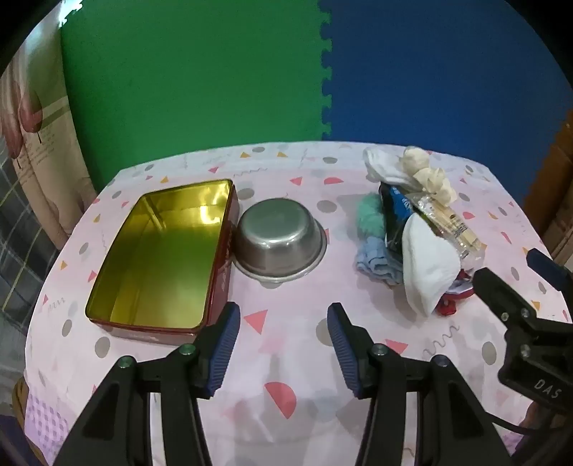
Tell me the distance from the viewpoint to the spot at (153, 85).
38.0 cm
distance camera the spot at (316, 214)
32.9 cm
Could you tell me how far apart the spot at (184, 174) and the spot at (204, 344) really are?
46.4 cm
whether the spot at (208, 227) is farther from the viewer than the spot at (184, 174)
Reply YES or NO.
NO
